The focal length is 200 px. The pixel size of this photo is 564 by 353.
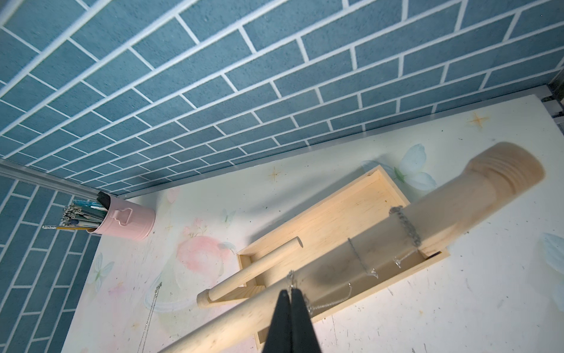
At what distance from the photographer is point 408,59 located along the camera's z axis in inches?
11.66

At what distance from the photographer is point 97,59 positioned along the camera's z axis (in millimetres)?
307

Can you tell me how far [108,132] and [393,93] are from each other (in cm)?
58.3

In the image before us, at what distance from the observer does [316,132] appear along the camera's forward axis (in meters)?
0.444

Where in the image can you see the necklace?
[290, 277]

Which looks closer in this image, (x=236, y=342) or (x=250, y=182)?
(x=236, y=342)

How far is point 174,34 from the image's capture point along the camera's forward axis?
27.6 centimetres

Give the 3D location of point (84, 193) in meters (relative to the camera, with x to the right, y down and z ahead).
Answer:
(-0.667, 0.055, 0.688)

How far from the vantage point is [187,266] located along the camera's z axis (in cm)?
47.6

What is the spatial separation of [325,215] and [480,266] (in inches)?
8.75

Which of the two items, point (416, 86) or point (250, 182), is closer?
point (416, 86)

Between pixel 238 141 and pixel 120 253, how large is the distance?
1.616 ft

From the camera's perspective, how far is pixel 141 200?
654 millimetres

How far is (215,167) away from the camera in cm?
58.1

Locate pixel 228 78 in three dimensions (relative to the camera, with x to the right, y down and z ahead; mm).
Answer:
(-87, -148, 331)

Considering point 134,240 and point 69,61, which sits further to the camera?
point 134,240

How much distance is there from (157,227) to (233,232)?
0.888 ft

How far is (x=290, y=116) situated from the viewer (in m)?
0.401
